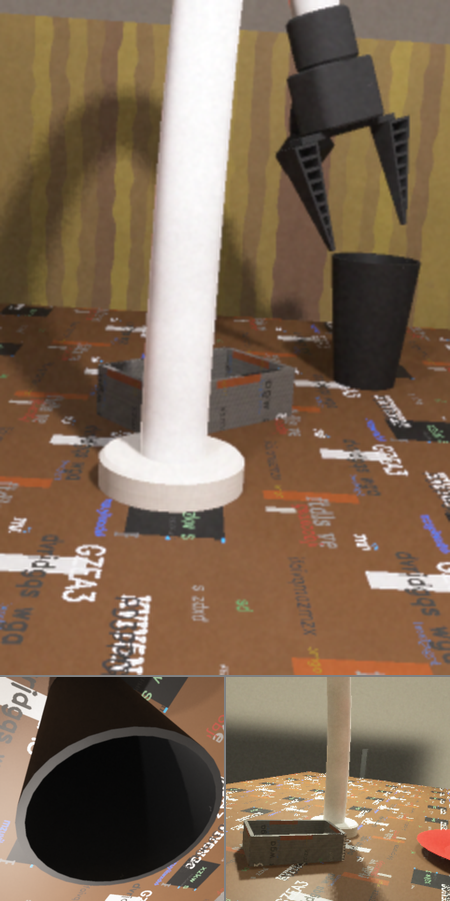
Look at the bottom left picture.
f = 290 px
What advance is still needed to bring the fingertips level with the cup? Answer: 8.6 centimeters.
